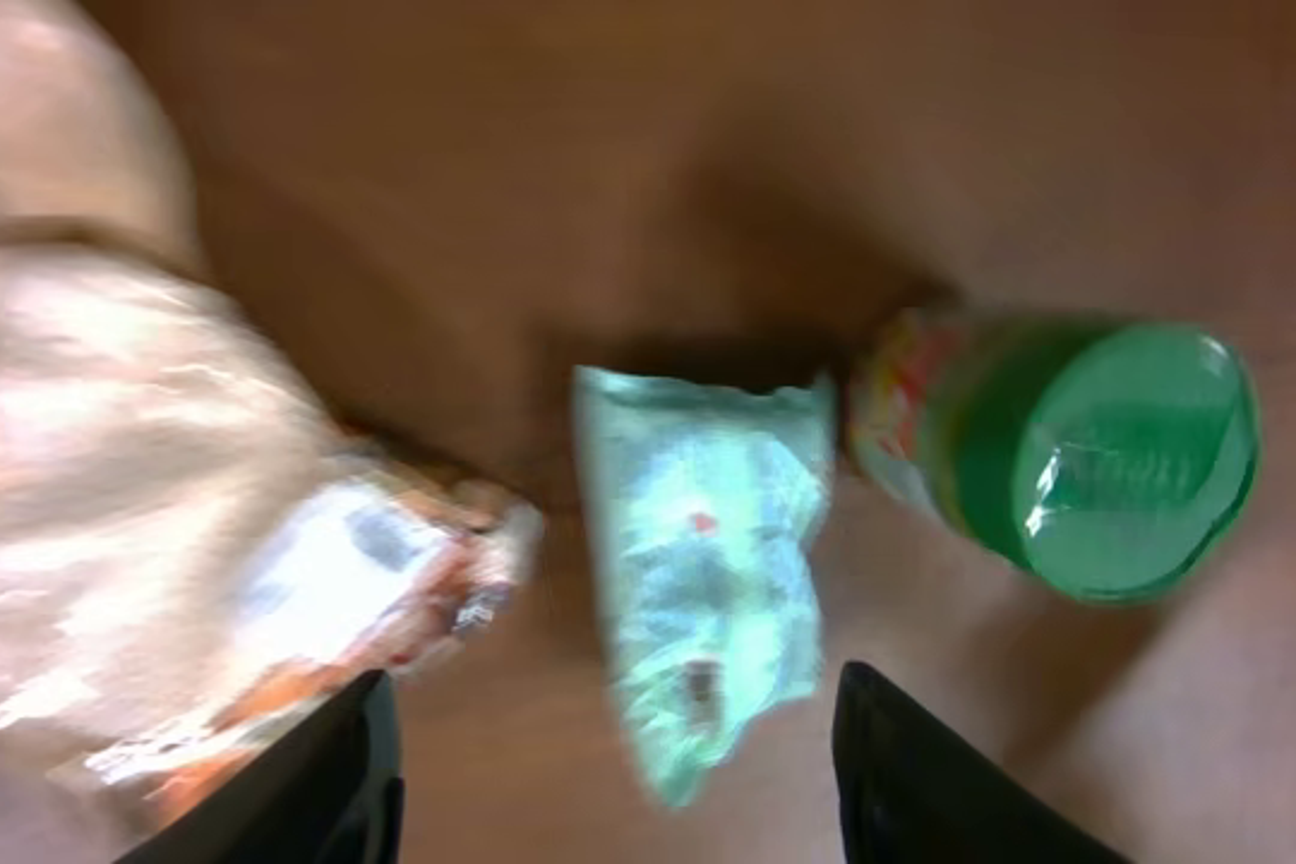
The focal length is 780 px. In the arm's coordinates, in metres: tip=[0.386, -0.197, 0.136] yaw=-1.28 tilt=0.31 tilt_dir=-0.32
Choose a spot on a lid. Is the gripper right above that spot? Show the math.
Lid: pixel (1107, 469)
Going straight down, the gripper lands at: (528, 451)
Error right in the picture ≈ 0.124 m
Error up in the picture ≈ 0.010 m, after correcting for the viewing angle (in raw pixels, the point is below the landing spot)
Picture right, in the arm's axes = (cos(yaw), sin(yaw)) = (cos(-1.28), sin(-1.28)) = (0.287, -0.958)
Picture up, in the arm's axes = (-sin(yaw), cos(yaw)) = (0.958, 0.287)
Move = error right * picture right + error up * picture up = 0.124 * (0.287, -0.958) + 0.010 * (0.958, 0.287) = (0.045, -0.116) m
New position = tip + move = (0.386, -0.197) + (0.045, -0.116) = (0.431, -0.313) m
Length of the move = sqrt(0.045^2 + (-0.116)^2) = 0.124 m
Lined up (within 0.02 m)? 0.124 >= 0.02, so no
